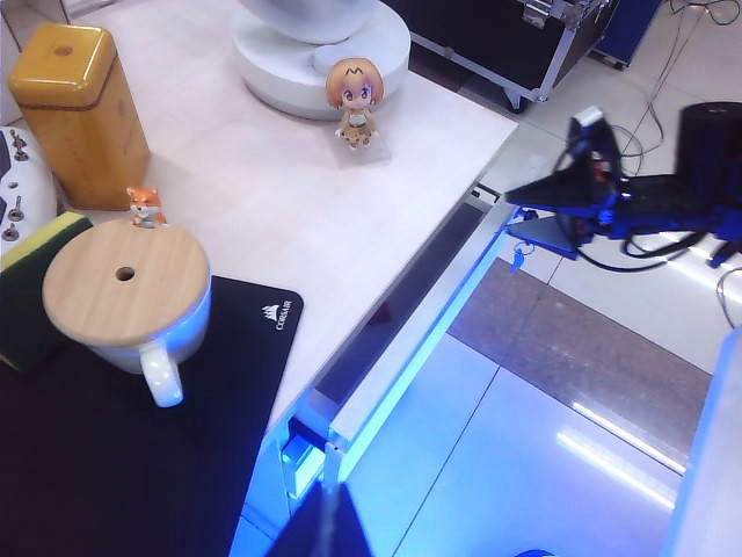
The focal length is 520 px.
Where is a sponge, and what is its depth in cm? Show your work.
Pixel: (29, 335)
Edge pixels: (14, 368), (51, 221)
Span in pixels = sqrt((51 - 14)^2 + (368 - 221)^2) = 152 px
Physical span ≈ 10.9 cm
Distance = focal length * physical span / span in pixels = 520 * 10.9 / 152 = 37.3 cm
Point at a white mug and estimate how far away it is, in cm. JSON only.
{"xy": [155, 359], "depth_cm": 33.7}
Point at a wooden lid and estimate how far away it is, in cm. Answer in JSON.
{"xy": [122, 281], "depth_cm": 35.3}
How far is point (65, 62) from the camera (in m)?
0.396
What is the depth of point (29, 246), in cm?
37.1
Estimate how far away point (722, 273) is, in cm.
151.3
